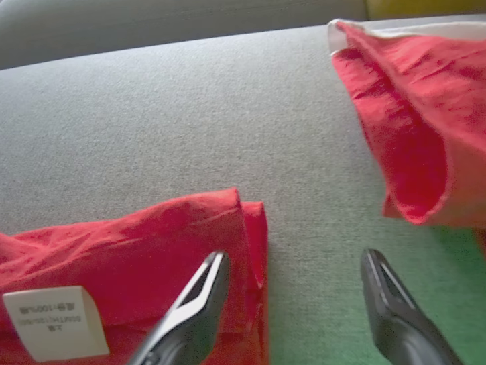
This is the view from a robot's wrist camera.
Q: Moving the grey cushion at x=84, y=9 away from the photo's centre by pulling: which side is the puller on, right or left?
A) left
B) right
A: A
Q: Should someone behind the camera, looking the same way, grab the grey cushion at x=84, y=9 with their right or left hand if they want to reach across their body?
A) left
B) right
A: B
